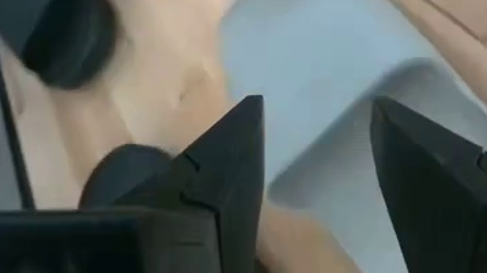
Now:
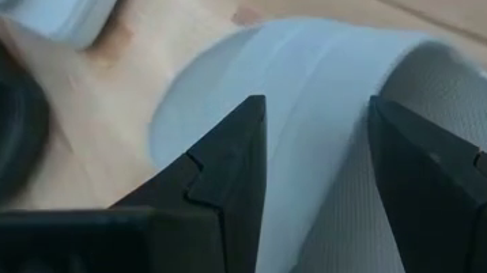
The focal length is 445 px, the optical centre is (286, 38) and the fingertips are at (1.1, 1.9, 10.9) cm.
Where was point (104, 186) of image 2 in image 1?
[165, 84]
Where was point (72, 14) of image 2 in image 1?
out of view
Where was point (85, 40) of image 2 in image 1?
out of view
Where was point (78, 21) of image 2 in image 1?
out of view
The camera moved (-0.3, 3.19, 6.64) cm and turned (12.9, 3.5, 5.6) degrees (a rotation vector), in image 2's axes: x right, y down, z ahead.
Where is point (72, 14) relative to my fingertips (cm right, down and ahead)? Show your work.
In image 1: out of view, so can't triangulate
Depth by eye ≈ 31.6 cm
Right of the camera = (x − centre x) × depth ÷ focal length = (72 − 286) × 31.6 ÷ 445 = -15.2 cm
Down from the camera = (y − centre y) × depth ÷ focal length = (14 − 38) × 31.6 ÷ 445 = -1.7 cm
From the fingertips = (right, down, depth) − fingertips = (-15.2, -1.7, 31.6) − (1.1, 1.9, 10.9) = (-16.3, -3.6, 20.7) cm
Would the fingertips close on that exact spot? no
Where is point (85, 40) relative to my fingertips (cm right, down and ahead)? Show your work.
In image 1: out of view, so can't triangulate
Depth by eye ≈ 31.9 cm
Right of the camera = (x − centre x) × depth ÷ focal length = (85 − 286) × 31.9 ÷ 445 = -14.4 cm
Down from the camera = (y − centre y) × depth ÷ focal length = (40 − 38) × 31.9 ÷ 445 = 0.1 cm
From the fingertips = (right, down, depth) − fingertips = (-14.4, 0.1, 31.9) − (1.1, 1.9, 10.9) = (-15.5, -1.8, 21.0) cm
Would the fingertips close on that exact spot? no
